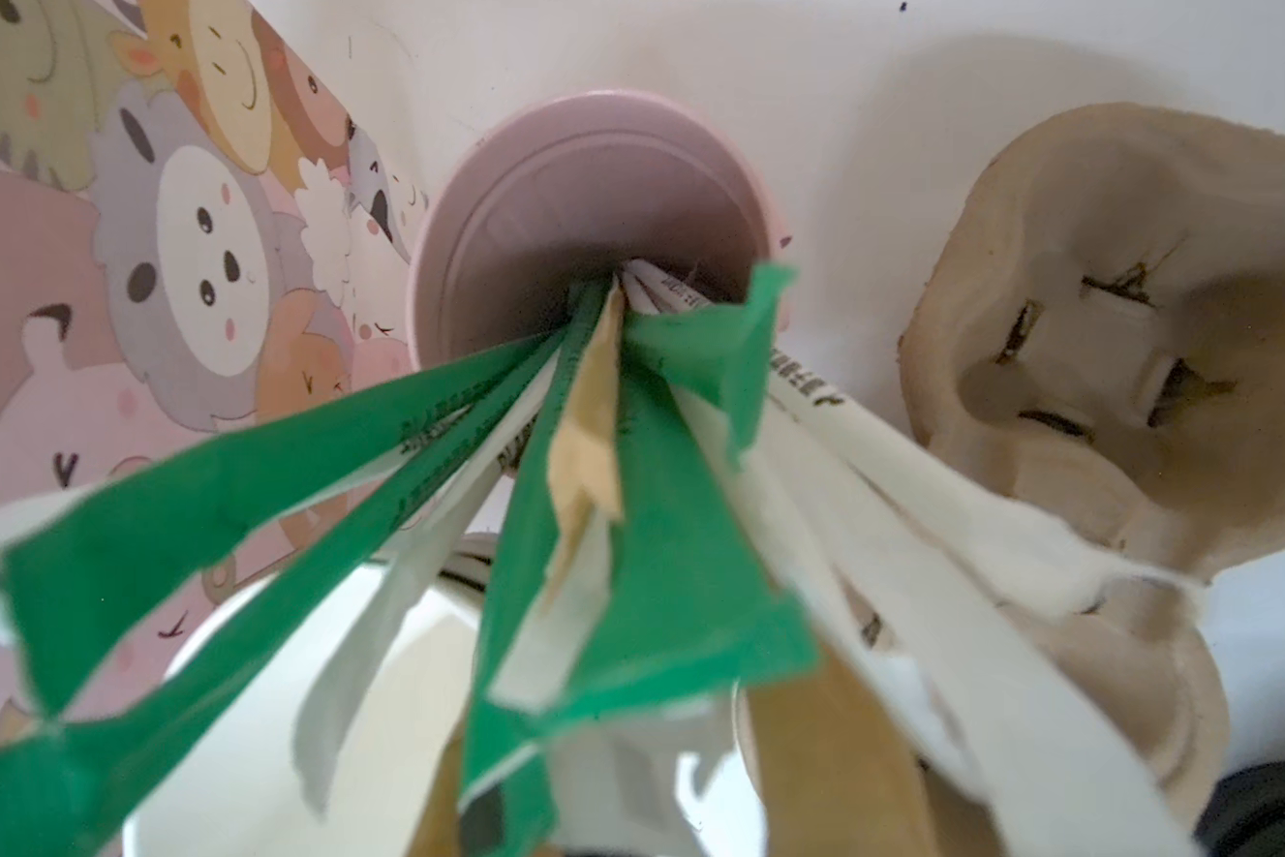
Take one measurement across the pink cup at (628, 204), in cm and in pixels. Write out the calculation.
Actual size ≈ 8.6 cm
Edges: (417, 250), (754, 177)
Apparent size = sqrt((754 - 417)^2 + (250 - 177)^2) = 345 px
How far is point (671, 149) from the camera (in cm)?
16.7
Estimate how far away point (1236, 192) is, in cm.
17.4
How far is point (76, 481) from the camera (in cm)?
11.5
